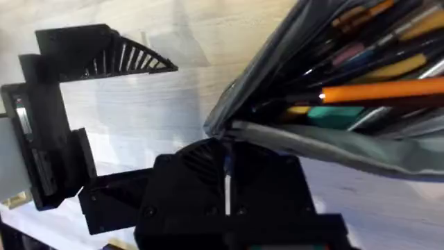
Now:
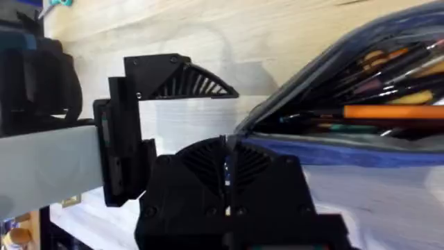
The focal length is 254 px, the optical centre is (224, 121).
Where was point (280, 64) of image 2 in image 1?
[244, 26]
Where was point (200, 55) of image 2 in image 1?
[146, 20]
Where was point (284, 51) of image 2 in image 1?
[247, 9]
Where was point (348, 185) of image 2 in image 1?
[329, 164]
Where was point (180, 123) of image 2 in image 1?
[132, 105]
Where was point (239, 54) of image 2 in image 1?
[193, 16]
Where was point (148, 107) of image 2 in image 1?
[92, 88]
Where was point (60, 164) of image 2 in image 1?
out of view
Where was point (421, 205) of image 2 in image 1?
[409, 181]
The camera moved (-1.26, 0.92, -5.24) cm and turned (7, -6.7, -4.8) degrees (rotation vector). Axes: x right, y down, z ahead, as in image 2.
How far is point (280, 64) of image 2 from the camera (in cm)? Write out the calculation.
In image 1: (244, 26)
Lens distortion: small
Without the rotation = (244, 26) rotated by (-7, 6.7, 4.8) degrees = (280, 62)
Shift in y = 62 - 64 = -2 px, too small to triangulate
Estimated depth ≈ 31.0 cm
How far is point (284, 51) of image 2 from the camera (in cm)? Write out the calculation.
In image 1: (247, 9)
Lens distortion: small
Without the rotation = (247, 9) rotated by (-7, 6.7, 4.8) degrees = (284, 46)
Shift in y = 46 - 51 = -5 px, too small to triangulate
Estimated depth ≈ 30.7 cm
